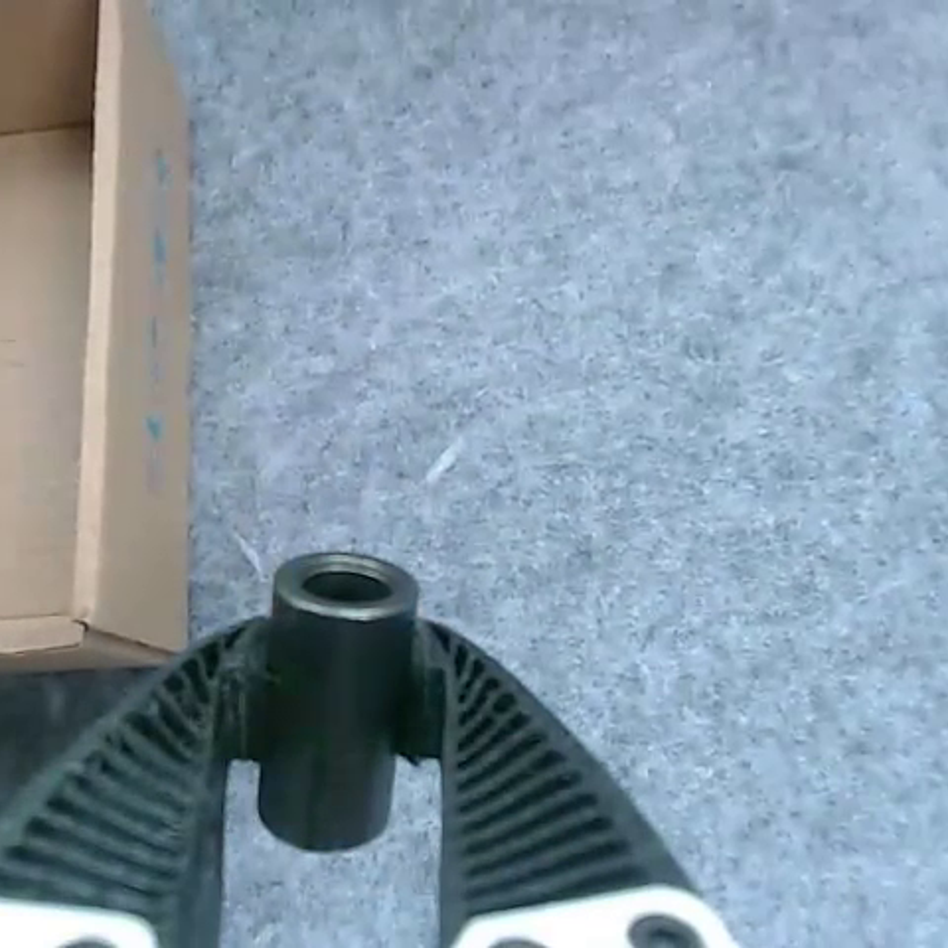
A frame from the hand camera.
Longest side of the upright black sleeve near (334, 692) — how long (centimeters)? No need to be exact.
Looks like 4 cm.
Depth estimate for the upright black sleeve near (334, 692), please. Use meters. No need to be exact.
About 0.11 m from the camera.
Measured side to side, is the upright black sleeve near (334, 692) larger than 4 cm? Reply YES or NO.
NO.
